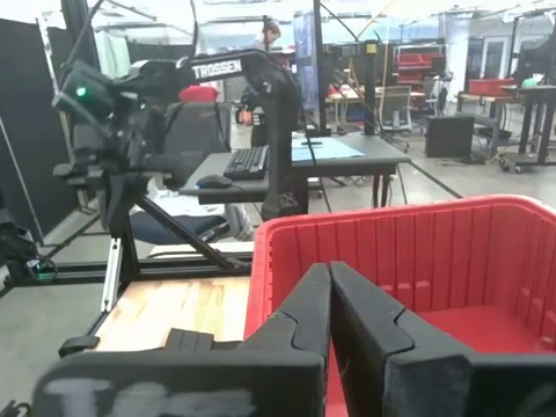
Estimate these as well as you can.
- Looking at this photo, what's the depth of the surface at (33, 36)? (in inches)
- around 134.9in
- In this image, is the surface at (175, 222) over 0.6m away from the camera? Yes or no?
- yes
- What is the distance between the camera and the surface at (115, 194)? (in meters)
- around 0.543m
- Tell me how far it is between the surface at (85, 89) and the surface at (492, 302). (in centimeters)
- around 71.9cm
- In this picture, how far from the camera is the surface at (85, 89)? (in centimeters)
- around 52.1cm
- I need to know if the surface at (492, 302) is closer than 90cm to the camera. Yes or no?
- yes
